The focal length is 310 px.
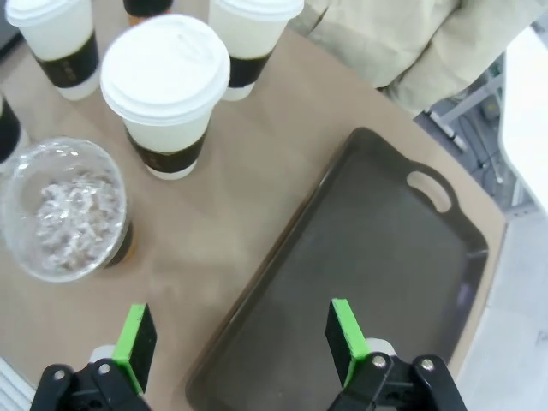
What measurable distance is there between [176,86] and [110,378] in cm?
16.1

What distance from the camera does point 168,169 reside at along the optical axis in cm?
28.0

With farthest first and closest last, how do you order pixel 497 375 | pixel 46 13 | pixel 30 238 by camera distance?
1. pixel 497 375
2. pixel 46 13
3. pixel 30 238

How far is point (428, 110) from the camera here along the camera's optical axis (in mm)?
1667

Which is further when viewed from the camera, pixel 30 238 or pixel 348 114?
pixel 348 114

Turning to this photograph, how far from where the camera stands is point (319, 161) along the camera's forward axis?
1.247ft

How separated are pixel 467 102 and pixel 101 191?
202.0 centimetres

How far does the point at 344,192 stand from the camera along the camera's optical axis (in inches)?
14.78

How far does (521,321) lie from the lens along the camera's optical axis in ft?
3.654

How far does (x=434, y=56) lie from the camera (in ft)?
1.315

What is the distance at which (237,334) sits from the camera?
30.7 cm

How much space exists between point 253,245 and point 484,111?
90.29 inches

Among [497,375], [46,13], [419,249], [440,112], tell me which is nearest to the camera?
[46,13]

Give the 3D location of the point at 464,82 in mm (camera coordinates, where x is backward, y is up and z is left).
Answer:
(-405, 212, -309)

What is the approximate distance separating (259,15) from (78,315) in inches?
13.12

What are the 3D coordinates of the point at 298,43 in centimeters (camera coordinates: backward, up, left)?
(-41.9, 25.7, -3.7)

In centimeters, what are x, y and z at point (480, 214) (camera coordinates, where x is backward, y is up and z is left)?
(-44.7, -0.2, -35.2)

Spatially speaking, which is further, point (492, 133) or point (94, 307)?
point (492, 133)

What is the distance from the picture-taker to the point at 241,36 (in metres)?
0.244

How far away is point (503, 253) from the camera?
1547mm

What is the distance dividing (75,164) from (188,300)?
192 millimetres

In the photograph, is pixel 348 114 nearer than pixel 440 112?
Yes

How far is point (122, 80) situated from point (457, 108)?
6.669 ft
